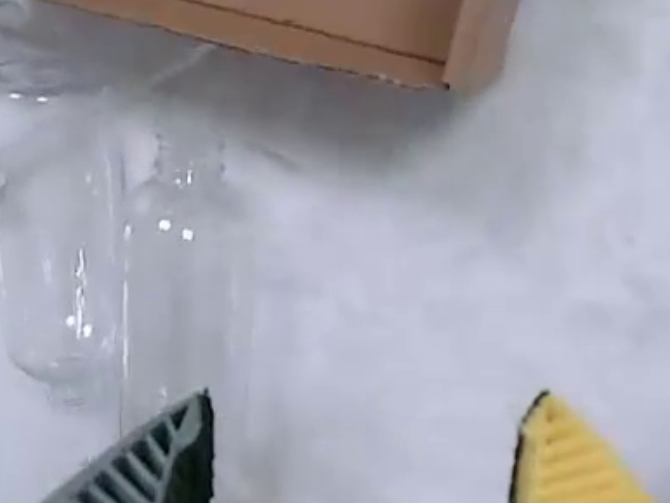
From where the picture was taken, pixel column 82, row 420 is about 0.290 meters away.
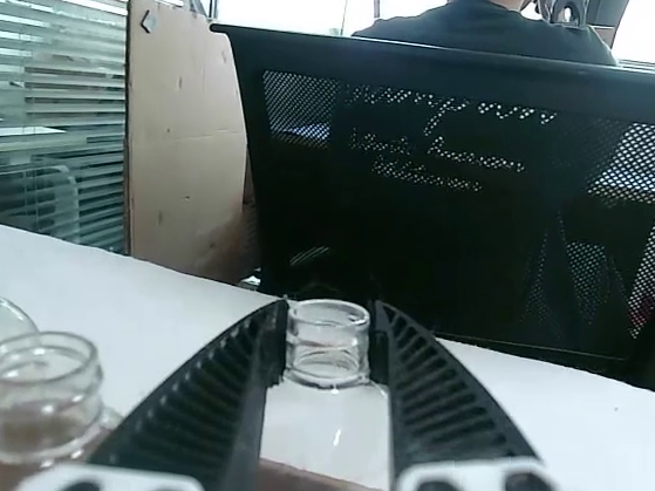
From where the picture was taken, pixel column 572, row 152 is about 0.458 meters away.
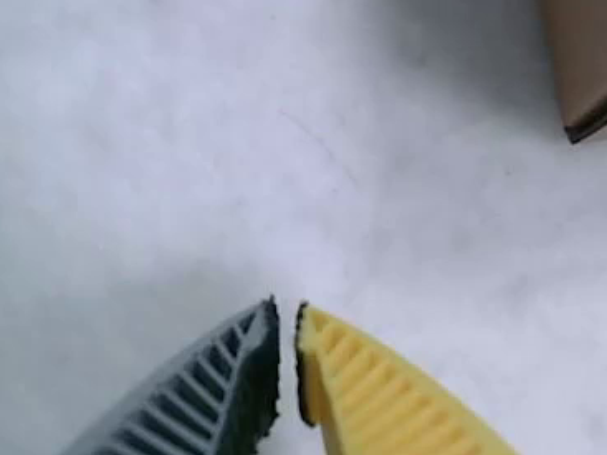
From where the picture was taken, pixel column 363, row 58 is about 0.153 meters away.
